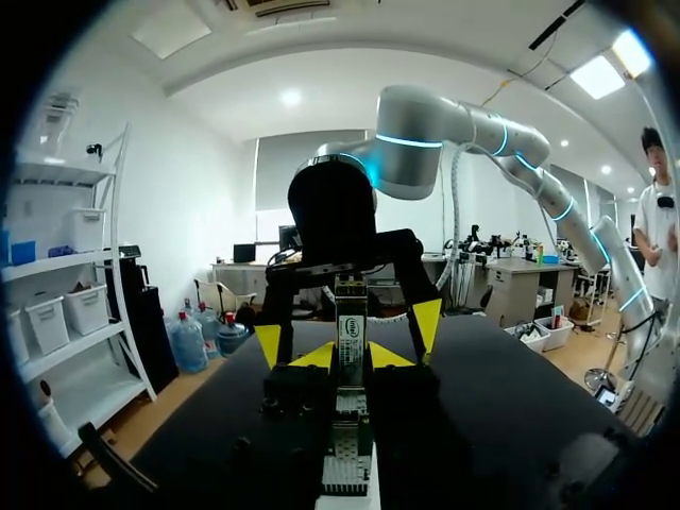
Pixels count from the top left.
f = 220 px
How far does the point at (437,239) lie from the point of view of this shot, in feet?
approx. 10 ft

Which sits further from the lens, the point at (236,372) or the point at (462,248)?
the point at (462,248)

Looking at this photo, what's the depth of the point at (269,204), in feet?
approx. 10 ft

